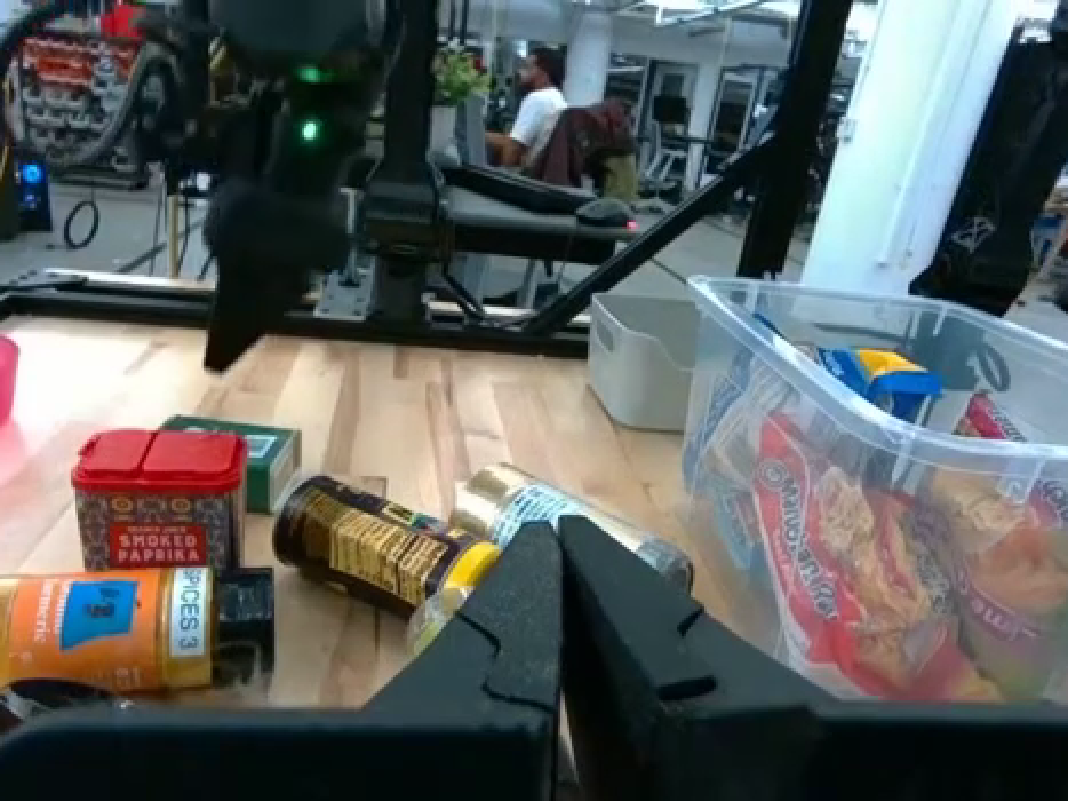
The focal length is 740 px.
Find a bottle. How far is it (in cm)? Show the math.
Location: (133, 630)
Endpoints: (108, 573), (114, 692)
Size in the image = √((114 − 108)² + (692 − 573)²) = 119 px
Physical size ≈ 4.4 cm
Distance = focal length × physical size / size in the image = 740 × 4.4 / 119 = 27.4 cm
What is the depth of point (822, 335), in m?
0.48
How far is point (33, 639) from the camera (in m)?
0.27
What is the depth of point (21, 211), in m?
3.74
